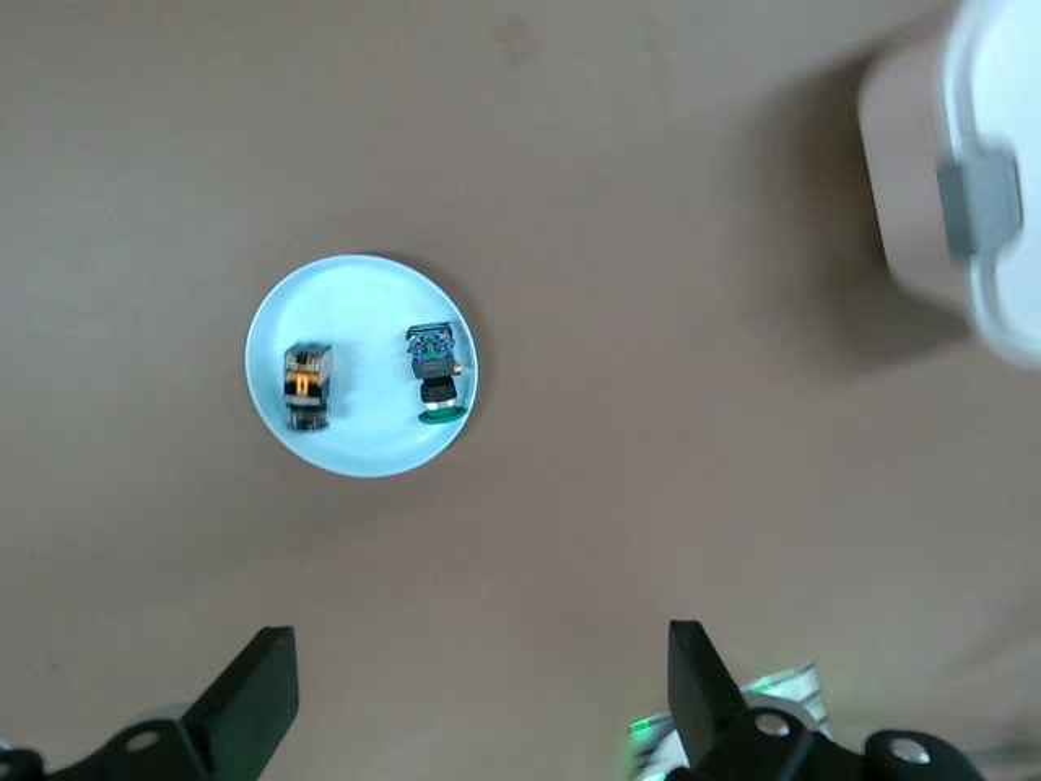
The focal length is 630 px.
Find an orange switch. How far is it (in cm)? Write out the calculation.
Location: (304, 386)
Opposite edges: (307, 344), (307, 430)
Apparent span = 430 − 344 = 86 px
Actual span ≈ 7.0 cm
Distance from the camera = focal length × actual span ÷ apparent span = 630 × 7.0 ÷ 86 = 51.3 cm
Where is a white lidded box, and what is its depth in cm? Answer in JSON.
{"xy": [978, 196], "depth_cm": 35.4}
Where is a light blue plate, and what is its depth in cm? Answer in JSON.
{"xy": [358, 293], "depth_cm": 50.3}
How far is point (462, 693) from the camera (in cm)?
63.5
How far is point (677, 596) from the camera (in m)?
0.614
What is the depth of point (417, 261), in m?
0.500
